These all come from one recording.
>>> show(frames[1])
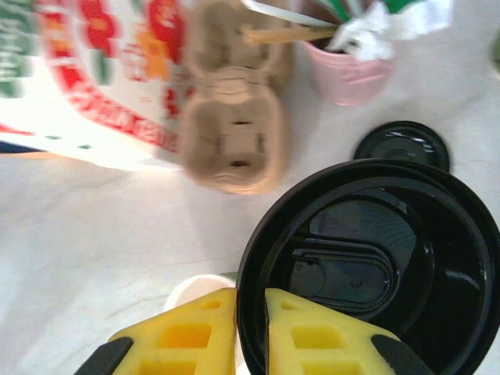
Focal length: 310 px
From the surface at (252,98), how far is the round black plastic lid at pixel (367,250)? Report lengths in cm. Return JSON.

{"answer_cm": 22.1}

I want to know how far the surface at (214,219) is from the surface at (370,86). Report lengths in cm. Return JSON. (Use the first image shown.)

{"answer_cm": 23.7}

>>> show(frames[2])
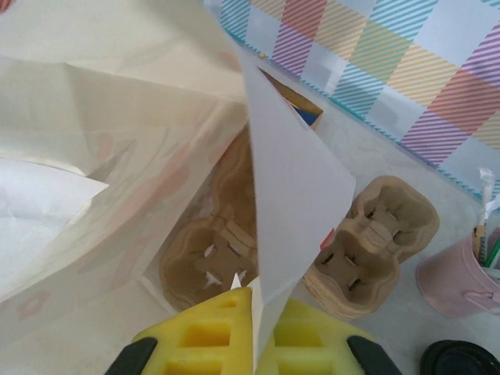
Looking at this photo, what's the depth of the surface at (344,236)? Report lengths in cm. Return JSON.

{"answer_cm": 40.7}

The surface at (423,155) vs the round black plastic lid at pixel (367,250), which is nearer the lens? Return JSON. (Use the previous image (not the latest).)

{"answer": "round black plastic lid at pixel (367,250)"}

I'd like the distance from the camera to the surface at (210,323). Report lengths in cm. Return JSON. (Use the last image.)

{"answer_cm": 7.0}

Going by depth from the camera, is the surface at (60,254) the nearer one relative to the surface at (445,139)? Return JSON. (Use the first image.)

{"answer": false}

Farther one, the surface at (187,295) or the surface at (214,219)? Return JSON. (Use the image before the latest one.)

{"answer": "surface at (214,219)"}

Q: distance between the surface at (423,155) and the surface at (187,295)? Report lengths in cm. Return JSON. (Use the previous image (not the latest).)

{"answer_cm": 26.5}

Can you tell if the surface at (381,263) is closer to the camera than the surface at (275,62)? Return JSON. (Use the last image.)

{"answer": true}

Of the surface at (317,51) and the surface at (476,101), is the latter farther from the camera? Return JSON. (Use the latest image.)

{"answer": false}

